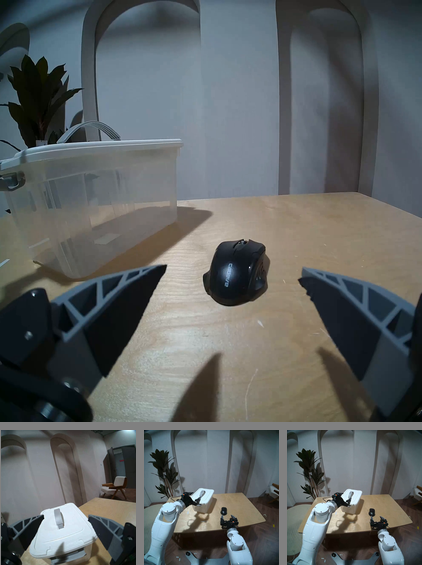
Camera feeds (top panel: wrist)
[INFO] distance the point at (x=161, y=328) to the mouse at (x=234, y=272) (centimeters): 9.1
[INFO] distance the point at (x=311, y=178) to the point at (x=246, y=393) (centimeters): 178.6
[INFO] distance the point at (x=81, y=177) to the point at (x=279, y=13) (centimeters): 194.9
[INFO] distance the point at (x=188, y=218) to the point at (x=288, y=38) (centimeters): 173.1
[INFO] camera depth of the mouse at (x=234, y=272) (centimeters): 22.2
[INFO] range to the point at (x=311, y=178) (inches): 65.3
